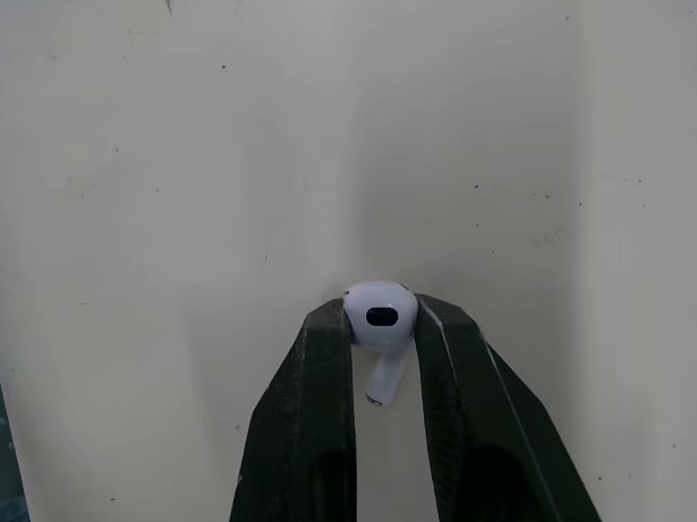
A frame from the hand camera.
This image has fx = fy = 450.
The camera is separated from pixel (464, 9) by 100 mm.
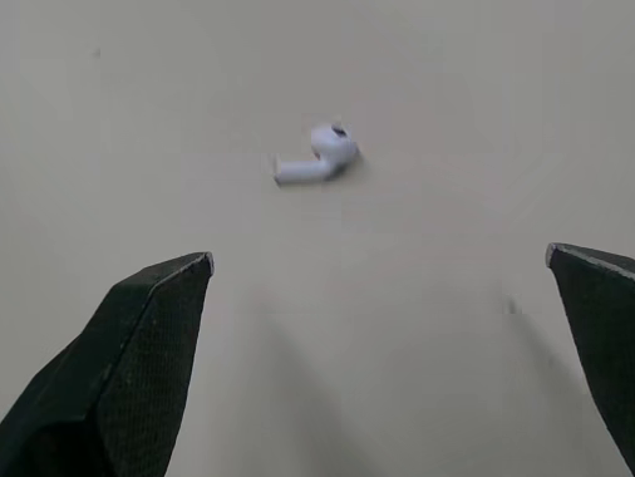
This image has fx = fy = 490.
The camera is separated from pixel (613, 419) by 78 mm.
